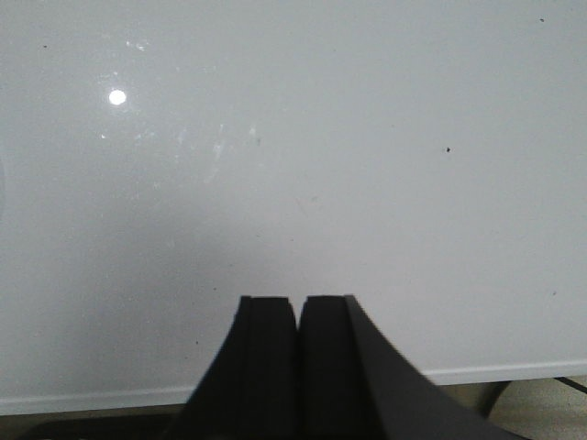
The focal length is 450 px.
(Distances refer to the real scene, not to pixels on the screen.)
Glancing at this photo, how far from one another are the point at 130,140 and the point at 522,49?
341 mm

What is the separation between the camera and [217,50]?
372mm

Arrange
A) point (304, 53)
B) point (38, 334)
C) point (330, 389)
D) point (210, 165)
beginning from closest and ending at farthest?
1. point (330, 389)
2. point (38, 334)
3. point (210, 165)
4. point (304, 53)

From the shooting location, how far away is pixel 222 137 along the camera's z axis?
0.35 m

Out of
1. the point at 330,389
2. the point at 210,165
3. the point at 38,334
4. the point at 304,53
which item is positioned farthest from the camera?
the point at 304,53

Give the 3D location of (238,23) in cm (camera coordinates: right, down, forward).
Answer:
(-4.3, -15.7, 38.2)

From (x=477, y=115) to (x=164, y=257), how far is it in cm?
27.4

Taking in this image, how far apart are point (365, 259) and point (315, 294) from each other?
45 mm

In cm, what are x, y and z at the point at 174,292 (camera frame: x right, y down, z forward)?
(-8.0, 5.8, 31.4)

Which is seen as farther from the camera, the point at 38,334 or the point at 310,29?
the point at 310,29

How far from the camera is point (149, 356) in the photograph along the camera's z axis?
30.0 centimetres

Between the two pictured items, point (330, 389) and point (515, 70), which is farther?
point (515, 70)

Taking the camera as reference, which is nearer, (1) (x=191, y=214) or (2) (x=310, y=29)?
(1) (x=191, y=214)

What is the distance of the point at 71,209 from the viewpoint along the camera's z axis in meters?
0.32

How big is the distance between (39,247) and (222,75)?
0.612 feet

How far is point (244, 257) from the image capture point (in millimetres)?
325

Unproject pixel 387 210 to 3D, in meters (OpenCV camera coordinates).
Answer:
(0.074, 0.001, 0.345)

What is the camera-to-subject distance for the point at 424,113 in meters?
0.37

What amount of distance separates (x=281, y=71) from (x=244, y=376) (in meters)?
0.32

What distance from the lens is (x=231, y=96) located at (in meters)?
0.36

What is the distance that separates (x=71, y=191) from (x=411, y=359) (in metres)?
0.27

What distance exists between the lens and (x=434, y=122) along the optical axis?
371 millimetres

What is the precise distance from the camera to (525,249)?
0.35 m
